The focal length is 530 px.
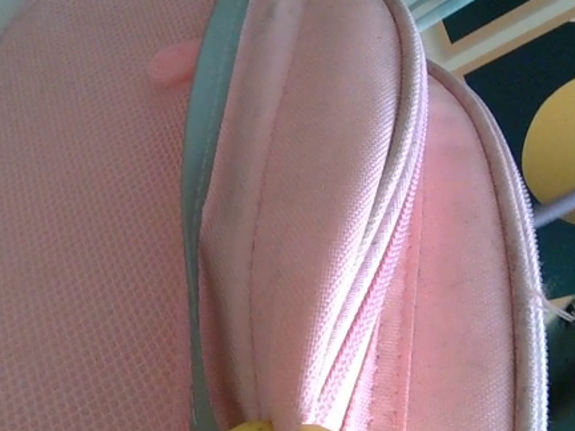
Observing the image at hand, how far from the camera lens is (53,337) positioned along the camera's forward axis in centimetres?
14.3

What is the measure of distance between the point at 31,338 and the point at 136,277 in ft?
0.111

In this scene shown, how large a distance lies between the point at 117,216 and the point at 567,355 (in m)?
0.158

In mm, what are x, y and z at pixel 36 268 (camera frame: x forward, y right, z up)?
(154, -75, -16)

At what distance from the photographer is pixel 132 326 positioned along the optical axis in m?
0.144

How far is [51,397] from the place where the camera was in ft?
0.442

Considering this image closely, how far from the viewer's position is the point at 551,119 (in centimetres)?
64.9

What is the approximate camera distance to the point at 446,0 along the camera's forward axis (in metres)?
0.683

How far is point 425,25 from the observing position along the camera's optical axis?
2.334 ft

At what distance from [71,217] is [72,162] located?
0.067ft

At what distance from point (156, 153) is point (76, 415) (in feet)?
0.269

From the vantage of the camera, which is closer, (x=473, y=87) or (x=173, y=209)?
(x=173, y=209)

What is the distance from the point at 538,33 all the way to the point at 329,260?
25.71 inches

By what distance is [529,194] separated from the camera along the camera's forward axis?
672mm

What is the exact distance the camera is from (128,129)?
17.4cm

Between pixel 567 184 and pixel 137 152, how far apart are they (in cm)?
61.3

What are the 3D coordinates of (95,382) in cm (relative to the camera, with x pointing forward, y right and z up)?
(13.7, -5.2, -4.5)

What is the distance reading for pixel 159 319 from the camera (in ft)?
0.471

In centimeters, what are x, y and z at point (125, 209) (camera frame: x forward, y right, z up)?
(16.1, -5.0, 0.2)
